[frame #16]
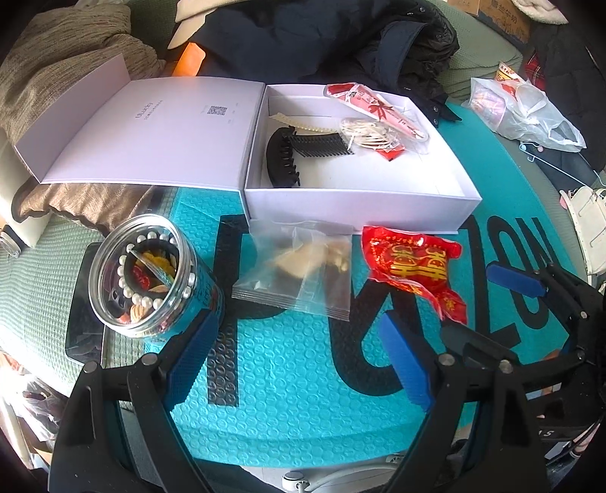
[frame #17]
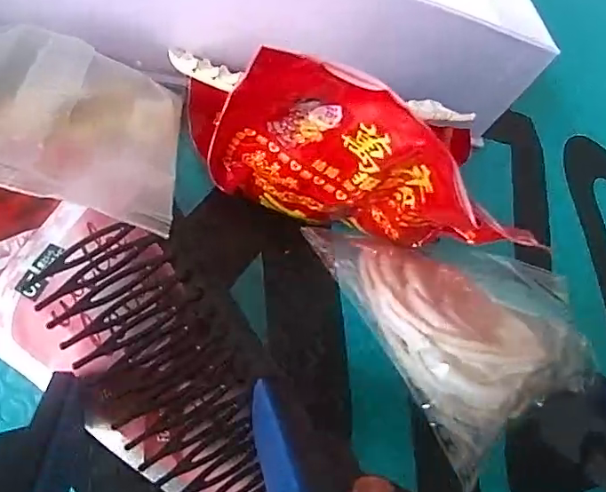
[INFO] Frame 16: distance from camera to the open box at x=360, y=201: 17.7 centimeters
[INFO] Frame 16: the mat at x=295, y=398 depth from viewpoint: 14.3 centimeters
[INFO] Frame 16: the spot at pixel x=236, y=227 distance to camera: 21.8 centimeters
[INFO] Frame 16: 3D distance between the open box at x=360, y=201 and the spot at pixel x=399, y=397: 16.0 centimeters
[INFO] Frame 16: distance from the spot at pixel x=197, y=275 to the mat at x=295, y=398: 11.1 centimeters
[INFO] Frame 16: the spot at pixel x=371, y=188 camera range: 24.8 centimeters
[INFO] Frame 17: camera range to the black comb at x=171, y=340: 13.2 centimeters
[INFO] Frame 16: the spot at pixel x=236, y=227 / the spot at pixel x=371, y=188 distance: 15.2 centimeters
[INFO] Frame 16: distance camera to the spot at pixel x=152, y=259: 13.4 centimeters
